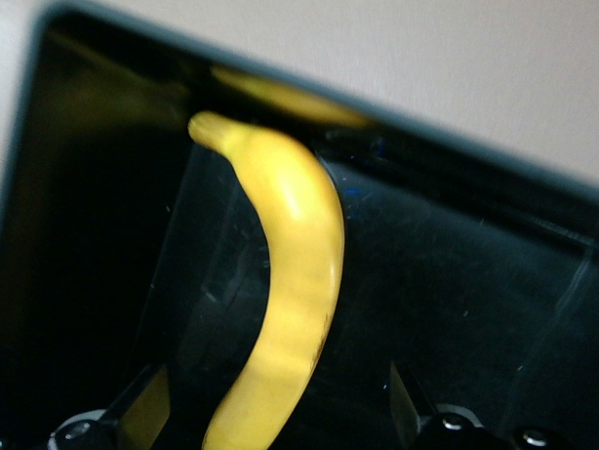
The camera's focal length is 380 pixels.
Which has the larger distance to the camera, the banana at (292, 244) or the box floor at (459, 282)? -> In this photo, of the banana at (292, 244) and the box floor at (459, 282), the more distant one is the box floor.
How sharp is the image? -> Slightly blurry
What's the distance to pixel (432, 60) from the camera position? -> In this image, the depth of pixel (432, 60) is roughly 185 mm.
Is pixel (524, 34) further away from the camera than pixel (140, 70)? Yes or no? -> Yes.
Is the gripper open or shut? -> Open
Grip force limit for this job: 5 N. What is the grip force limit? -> 5 N
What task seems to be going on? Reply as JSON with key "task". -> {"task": "picking up a banana from a black bin"}
